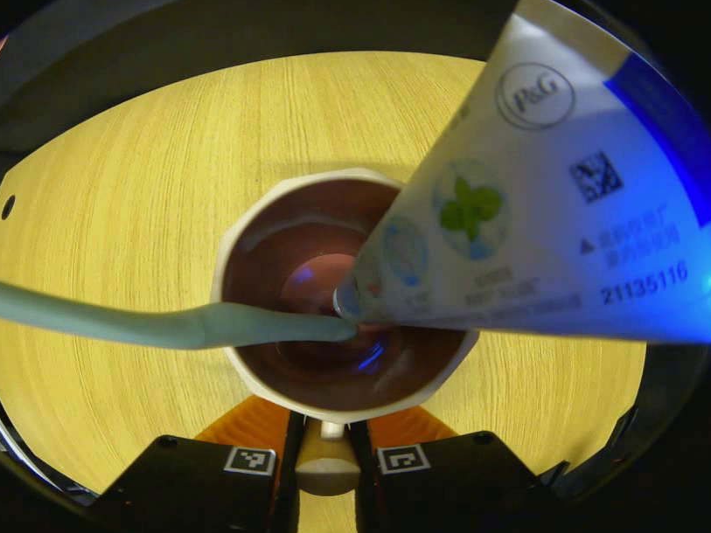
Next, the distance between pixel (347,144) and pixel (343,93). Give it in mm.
roughly 106mm
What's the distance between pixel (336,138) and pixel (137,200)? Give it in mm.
roughly 271mm
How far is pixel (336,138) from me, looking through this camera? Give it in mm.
roughly 301mm
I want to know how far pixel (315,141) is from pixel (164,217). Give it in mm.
roughly 208mm
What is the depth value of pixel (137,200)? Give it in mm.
roughly 271mm
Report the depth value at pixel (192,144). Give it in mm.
roughly 281mm
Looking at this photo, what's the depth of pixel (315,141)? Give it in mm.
roughly 298mm
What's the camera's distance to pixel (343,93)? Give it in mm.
roughly 315mm
